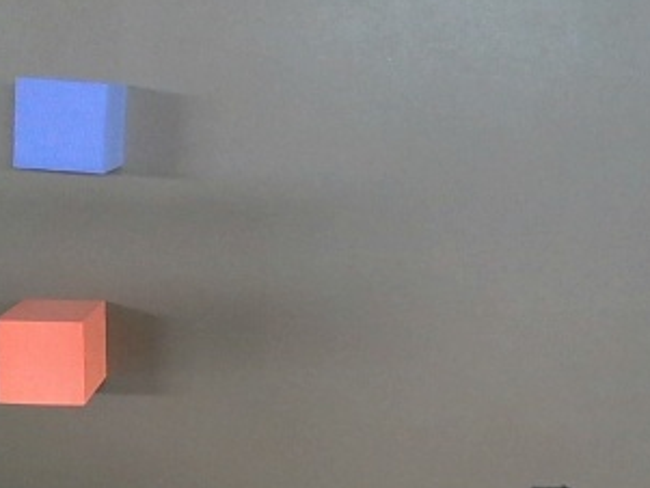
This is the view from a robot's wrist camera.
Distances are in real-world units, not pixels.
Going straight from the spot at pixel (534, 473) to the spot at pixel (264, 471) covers 21 cm.
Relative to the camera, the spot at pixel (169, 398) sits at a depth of 65 cm.
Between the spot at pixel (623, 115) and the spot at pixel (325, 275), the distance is 25 cm.
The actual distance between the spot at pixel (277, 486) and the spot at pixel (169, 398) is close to 11 cm.
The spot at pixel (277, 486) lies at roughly 67 cm from the camera.
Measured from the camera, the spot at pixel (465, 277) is 63 cm away.
